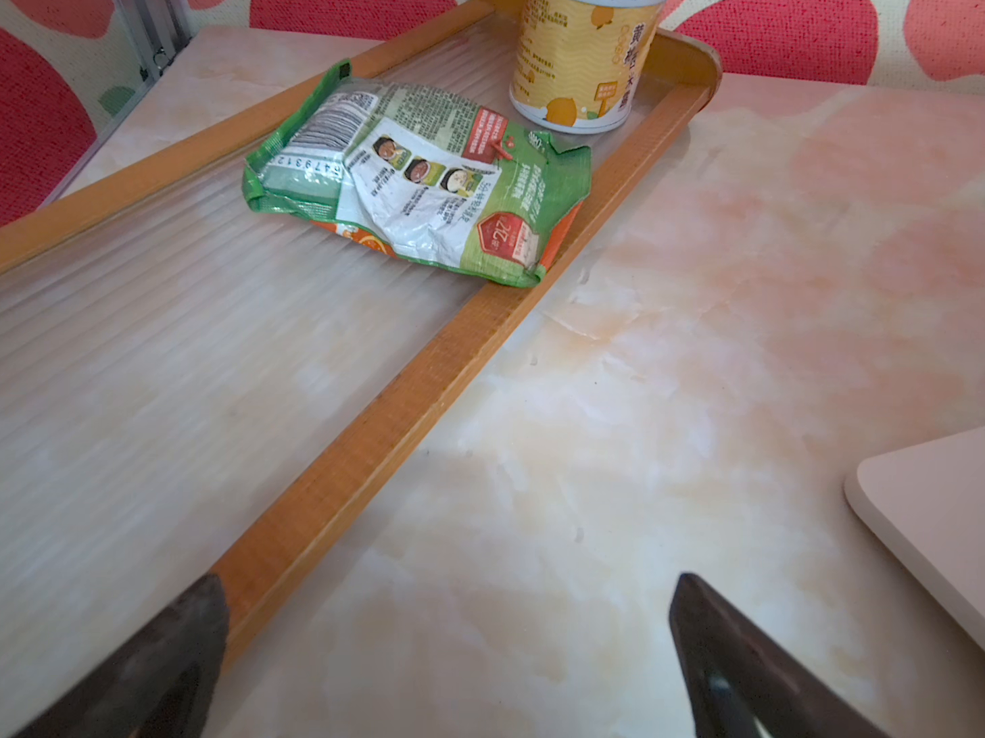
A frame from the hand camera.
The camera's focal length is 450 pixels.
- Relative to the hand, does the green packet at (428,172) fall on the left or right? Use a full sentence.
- To grasp the green packet at (428,172), the jaws have to slide left.
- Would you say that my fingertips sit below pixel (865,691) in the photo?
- No.
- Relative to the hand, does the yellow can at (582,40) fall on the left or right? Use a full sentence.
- To grasp the yellow can at (582,40), the jaws have to slide right.
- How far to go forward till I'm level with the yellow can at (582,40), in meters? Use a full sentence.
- The approach-axis offset between the TCP and the yellow can at (582,40) is 0.203 m.
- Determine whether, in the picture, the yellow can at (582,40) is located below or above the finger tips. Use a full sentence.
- In the picture, the yellow can at (582,40) is above the finger tips.
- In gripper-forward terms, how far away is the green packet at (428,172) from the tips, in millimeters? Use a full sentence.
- The fingertips would draw level with the green packet at (428,172) after a forward move of 153 mm.
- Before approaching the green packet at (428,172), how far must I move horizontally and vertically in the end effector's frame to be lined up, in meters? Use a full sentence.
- The alignment correction needed for the green packet at (428,172) in the gripper's frame is 0.010 m to the left and 0.058 m up.
